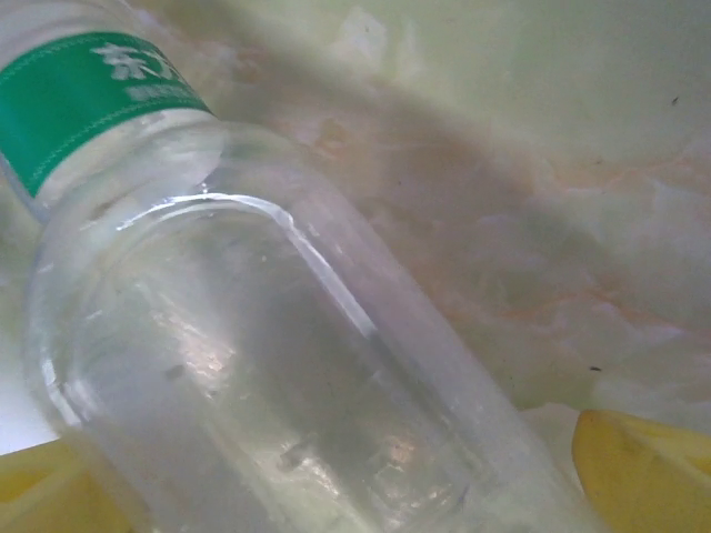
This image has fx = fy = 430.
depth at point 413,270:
11.3 cm
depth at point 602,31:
10.3 cm
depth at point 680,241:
10.4 cm
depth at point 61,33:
7.7 cm
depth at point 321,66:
11.2 cm
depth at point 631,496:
7.3 cm
